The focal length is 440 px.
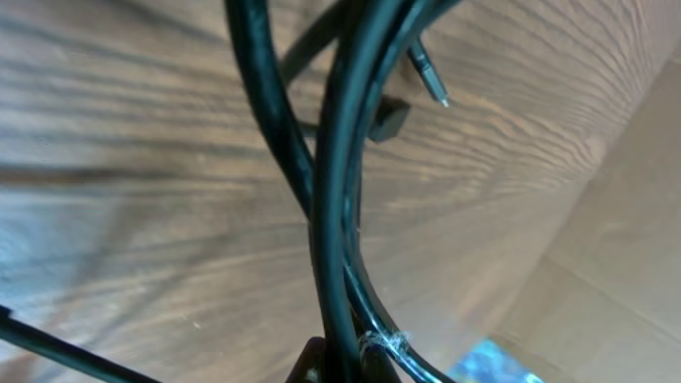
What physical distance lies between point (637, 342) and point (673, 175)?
28.8 centimetres

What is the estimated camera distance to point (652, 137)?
69.4 centimetres

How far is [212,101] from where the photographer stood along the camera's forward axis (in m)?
0.124

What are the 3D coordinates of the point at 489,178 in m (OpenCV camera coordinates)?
(0.116, -0.010, 0.337)

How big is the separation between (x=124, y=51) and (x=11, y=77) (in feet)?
0.073

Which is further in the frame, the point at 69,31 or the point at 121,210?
the point at 121,210

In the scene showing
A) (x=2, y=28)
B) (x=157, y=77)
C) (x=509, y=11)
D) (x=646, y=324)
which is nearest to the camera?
(x=2, y=28)

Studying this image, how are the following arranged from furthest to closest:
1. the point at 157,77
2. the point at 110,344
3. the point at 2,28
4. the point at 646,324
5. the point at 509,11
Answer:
the point at 646,324, the point at 509,11, the point at 110,344, the point at 157,77, the point at 2,28

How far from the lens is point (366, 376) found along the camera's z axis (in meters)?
0.075

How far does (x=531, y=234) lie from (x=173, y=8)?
0.592m

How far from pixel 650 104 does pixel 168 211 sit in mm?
804

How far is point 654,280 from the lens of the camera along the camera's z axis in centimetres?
69.8

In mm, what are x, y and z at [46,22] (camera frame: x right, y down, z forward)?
(-58, -33, 88)

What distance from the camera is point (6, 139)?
93 mm

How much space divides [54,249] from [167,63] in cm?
5.6

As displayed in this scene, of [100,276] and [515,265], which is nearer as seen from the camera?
[100,276]

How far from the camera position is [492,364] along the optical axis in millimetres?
888

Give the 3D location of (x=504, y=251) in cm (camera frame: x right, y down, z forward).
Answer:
(20.0, 7.4, 52.4)

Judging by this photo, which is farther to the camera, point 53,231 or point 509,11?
point 509,11

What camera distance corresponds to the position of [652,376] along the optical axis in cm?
70.9

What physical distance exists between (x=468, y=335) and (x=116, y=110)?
2.139 feet

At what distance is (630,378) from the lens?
2.389ft

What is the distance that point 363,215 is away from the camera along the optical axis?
223 millimetres
